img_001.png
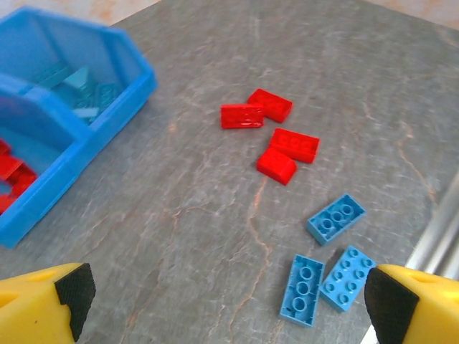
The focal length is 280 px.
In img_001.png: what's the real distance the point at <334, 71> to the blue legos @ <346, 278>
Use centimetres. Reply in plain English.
The blue legos @ <346, 278> lies at a distance from the point at <334, 71> of about 37.1 cm.

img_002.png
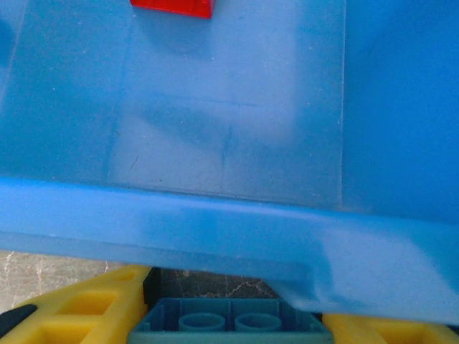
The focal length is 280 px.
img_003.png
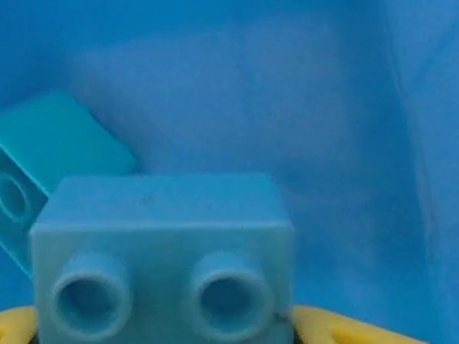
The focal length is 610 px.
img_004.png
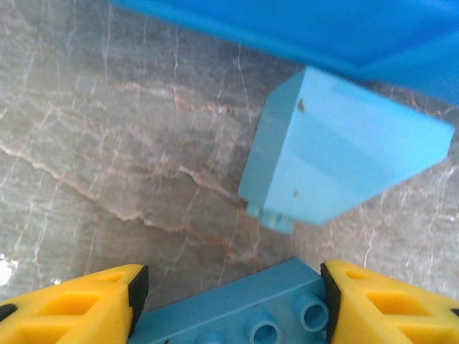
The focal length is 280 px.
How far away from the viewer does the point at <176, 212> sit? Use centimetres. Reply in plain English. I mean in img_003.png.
The point at <176, 212> appears at a camera distance of 7.4 cm.

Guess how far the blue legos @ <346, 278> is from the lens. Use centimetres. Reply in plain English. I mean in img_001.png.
The blue legos @ <346, 278> is at a depth of 29.2 cm.

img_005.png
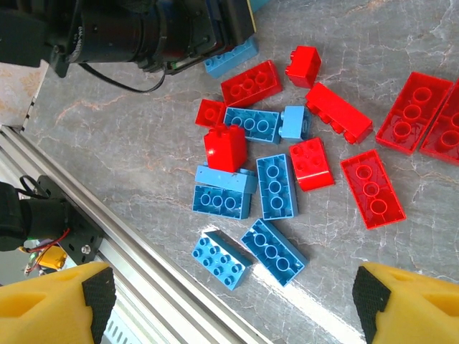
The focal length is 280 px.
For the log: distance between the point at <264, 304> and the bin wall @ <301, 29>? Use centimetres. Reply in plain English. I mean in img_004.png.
Going straight from the point at <264, 304> to the bin wall @ <301, 29> covers 7.6 cm.

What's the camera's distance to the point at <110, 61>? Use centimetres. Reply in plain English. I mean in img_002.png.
The point at <110, 61> is at a depth of 10.6 cm.

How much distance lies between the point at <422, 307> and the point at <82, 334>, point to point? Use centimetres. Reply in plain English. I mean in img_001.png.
The 3D distance between the point at <422, 307> and the point at <82, 334> comes to 32.3 cm.

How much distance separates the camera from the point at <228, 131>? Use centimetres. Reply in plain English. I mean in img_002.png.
Seen from the camera, the point at <228, 131> lies at a depth of 10.2 cm.

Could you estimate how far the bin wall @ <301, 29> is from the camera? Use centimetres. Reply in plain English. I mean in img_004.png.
In camera coordinates, the bin wall @ <301, 29> has a depth of 6.8 cm.

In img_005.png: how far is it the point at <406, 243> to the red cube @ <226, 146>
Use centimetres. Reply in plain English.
The real-world distance between the point at <406, 243> and the red cube @ <226, 146> is approximately 18.6 cm.

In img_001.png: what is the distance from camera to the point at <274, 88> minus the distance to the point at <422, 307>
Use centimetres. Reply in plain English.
Relative to the point at <422, 307>, the point at <274, 88> is further back by 41.9 cm.

